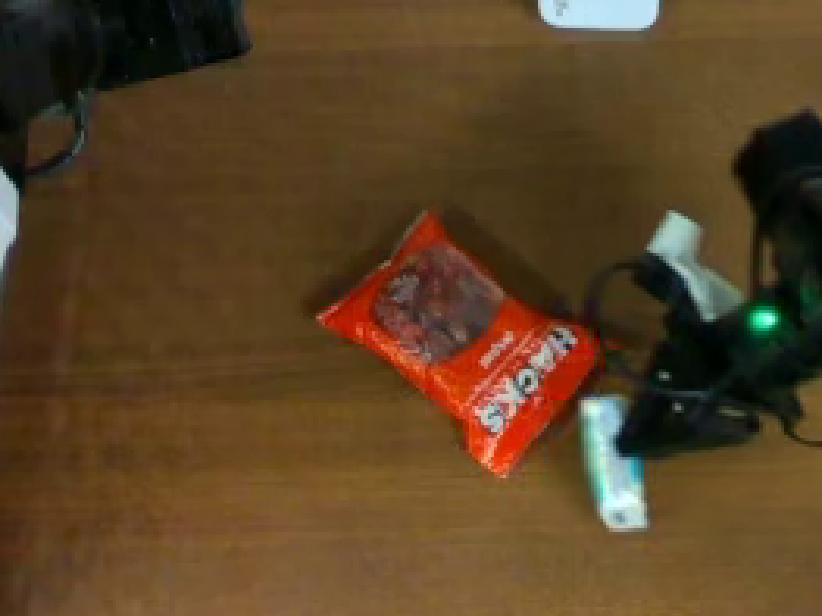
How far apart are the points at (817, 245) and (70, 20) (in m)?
0.359
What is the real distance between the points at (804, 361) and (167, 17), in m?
0.378
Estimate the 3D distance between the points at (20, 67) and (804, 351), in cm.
43.9
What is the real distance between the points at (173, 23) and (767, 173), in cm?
33.4
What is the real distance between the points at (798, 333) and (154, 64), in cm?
36.5
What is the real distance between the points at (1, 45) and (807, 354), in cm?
45.3
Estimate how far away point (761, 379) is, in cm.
80.1
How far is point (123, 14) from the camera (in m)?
0.647
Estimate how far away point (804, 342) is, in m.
0.785
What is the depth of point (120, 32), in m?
0.642
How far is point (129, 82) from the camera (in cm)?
65.8
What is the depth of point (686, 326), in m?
0.799
